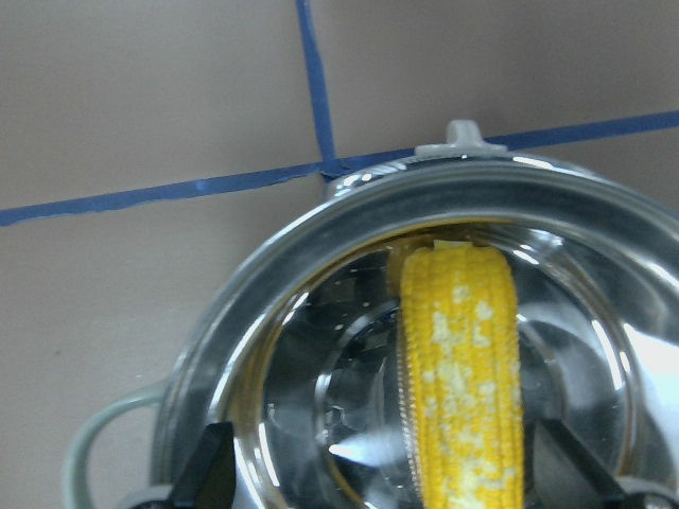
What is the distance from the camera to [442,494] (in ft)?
0.67

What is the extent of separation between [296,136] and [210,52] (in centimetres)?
7.1

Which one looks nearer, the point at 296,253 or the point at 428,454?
the point at 296,253

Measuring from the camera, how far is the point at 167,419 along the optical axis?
0.558 ft

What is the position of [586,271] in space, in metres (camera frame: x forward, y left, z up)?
(0.204, -0.101, -0.006)

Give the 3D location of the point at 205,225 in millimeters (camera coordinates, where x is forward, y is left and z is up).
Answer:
(297, 83, 19)

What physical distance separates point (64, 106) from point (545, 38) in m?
0.29

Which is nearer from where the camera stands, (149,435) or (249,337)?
(249,337)

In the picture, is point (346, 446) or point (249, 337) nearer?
point (249, 337)

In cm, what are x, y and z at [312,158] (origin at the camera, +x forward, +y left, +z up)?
(29.5, 1.8, 5.9)

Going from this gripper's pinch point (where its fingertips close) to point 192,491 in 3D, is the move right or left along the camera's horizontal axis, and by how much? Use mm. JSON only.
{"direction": "left", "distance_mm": 46}

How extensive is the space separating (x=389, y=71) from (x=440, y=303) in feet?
0.53

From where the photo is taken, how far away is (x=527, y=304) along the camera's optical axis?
9.43 inches

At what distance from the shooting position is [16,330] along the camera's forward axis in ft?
0.98

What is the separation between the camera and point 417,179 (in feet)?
0.55

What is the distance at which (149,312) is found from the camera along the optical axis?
0.982 ft

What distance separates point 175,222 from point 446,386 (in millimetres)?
187

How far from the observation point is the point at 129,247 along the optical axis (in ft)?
0.97

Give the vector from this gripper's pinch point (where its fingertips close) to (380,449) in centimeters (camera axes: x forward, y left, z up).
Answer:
(8.7, -0.7, -3.9)

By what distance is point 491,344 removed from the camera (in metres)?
0.20

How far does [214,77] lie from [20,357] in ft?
0.68

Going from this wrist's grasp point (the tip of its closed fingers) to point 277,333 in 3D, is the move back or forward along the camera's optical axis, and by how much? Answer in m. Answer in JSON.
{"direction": "forward", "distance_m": 0.053}

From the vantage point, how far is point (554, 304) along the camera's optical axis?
23.3 cm

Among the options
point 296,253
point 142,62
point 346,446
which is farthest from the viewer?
point 142,62

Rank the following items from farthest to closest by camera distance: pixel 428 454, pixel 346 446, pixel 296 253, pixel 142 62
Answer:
1. pixel 142 62
2. pixel 346 446
3. pixel 428 454
4. pixel 296 253

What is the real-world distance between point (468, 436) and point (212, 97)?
0.759 ft

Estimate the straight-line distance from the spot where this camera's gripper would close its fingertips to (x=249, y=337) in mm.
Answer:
55
